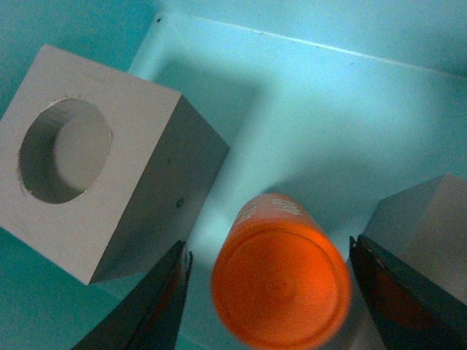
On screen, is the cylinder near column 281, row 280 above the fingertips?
nope

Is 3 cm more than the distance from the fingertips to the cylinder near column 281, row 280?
yep

